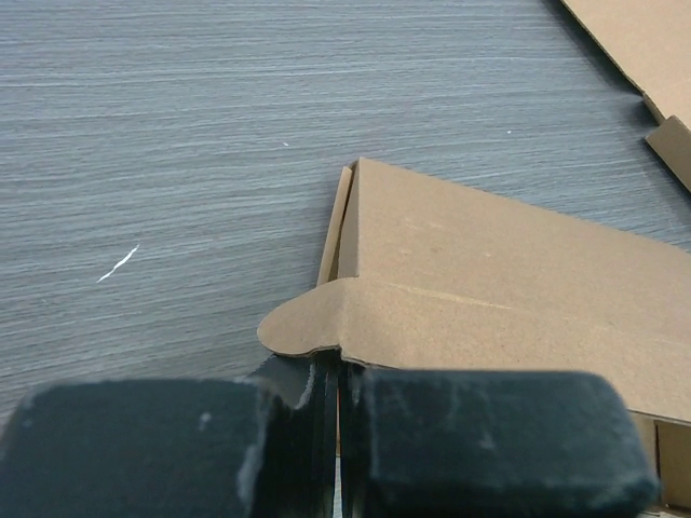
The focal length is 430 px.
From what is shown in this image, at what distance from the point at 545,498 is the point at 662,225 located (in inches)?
12.97

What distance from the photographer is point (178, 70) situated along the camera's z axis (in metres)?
0.256

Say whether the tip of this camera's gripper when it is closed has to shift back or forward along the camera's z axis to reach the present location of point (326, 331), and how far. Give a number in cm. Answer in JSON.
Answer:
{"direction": "back", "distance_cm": 5.5}

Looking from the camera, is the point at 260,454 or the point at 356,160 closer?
the point at 260,454

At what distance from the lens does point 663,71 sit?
346 mm

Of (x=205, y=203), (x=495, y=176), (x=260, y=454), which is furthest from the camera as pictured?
(x=495, y=176)

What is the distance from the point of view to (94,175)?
22.2cm

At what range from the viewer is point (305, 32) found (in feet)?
0.944

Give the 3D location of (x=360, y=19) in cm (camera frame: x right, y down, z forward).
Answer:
(1.0, -17.4, 30.3)

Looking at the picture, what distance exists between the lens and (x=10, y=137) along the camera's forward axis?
0.724ft

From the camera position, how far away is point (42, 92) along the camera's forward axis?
0.767 ft

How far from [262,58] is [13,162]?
15.3 centimetres

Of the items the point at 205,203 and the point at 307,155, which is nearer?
the point at 205,203

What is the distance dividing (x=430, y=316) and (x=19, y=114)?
25.2cm

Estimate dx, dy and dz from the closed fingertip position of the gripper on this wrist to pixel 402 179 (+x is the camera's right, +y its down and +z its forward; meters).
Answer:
(0.032, -0.061, 0.072)

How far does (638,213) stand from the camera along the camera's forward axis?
286mm

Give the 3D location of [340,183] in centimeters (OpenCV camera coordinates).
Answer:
(-0.3, -4.4, 24.2)

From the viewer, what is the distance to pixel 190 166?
0.234 m

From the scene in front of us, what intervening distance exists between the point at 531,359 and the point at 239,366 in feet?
0.471

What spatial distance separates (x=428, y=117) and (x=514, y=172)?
0.068 meters

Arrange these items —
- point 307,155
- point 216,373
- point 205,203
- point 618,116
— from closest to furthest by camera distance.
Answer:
point 216,373, point 205,203, point 307,155, point 618,116

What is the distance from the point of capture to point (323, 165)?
0.251 metres

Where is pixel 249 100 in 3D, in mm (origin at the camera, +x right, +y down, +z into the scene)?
(-59, -98, 258)

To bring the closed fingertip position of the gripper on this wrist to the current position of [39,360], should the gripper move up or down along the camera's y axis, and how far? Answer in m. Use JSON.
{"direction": "down", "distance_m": 0.026}

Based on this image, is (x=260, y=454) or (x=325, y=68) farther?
(x=325, y=68)

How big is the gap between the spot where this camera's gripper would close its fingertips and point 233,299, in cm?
8.2

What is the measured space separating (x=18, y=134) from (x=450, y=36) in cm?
28.7
